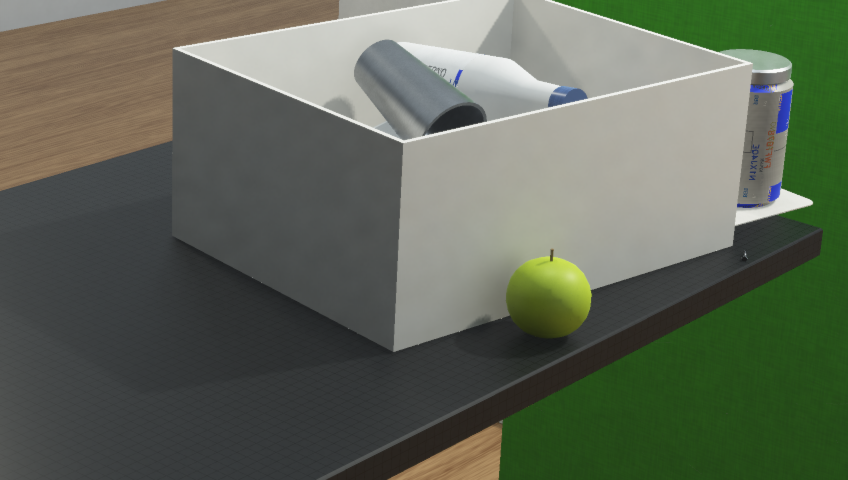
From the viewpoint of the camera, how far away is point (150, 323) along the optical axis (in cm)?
157.1

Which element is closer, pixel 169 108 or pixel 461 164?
pixel 461 164

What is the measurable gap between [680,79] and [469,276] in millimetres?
263

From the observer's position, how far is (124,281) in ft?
5.41

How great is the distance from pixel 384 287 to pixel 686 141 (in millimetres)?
328

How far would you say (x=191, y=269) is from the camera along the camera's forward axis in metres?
1.68

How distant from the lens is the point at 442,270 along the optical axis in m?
1.55

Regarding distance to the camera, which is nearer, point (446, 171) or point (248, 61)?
point (446, 171)

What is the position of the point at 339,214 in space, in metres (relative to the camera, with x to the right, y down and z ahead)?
(-0.066, -0.020, 1.556)

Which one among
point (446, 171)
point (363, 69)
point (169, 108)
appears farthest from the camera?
point (169, 108)

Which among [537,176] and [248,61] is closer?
[537,176]

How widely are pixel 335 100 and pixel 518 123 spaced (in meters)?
0.31

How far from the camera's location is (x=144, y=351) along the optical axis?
4.991ft

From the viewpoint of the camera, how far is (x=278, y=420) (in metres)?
1.42

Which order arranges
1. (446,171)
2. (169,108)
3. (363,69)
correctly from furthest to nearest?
(169,108) → (363,69) → (446,171)

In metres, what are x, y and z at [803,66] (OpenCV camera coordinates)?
(0.422, -0.193, 2.216)

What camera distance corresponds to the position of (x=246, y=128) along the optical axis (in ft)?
5.34

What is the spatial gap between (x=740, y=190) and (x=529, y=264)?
0.38m

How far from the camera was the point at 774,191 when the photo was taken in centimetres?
188.8

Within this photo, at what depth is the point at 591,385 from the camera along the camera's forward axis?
2.53m

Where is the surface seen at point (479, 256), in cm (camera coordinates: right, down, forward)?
(4.4, 1.3, 157.2)

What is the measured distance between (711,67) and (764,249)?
0.17 m

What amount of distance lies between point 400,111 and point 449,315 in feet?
0.59
